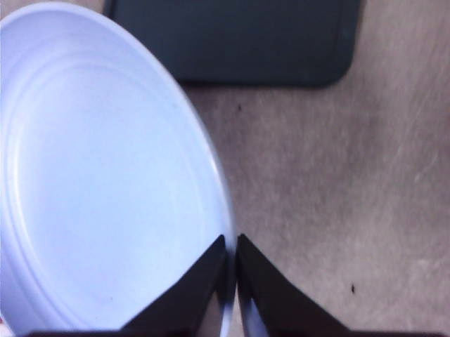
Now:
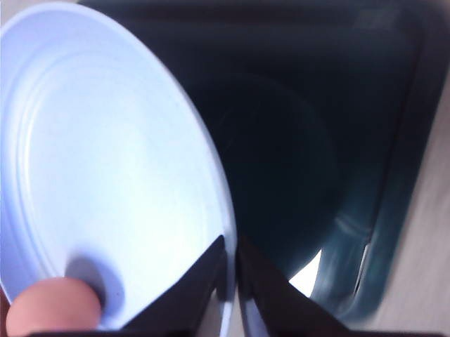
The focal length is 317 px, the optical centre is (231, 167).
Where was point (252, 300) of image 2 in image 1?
on the gripper
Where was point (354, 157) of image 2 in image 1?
out of view
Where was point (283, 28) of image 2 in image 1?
out of view
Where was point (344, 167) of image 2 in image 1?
out of view
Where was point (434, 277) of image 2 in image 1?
[382, 44]
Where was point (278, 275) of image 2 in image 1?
on the gripper
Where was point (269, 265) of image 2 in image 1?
on the gripper
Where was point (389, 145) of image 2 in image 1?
out of view
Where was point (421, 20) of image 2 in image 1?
out of view
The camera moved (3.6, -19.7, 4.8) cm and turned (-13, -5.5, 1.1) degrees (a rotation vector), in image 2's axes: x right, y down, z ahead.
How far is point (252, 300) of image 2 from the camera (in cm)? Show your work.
In image 1: it moves with the camera, so can't triangulate
Depth: about 8.0 cm
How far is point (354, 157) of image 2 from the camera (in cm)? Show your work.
In image 1: out of view, so can't triangulate
Depth: about 16.1 cm
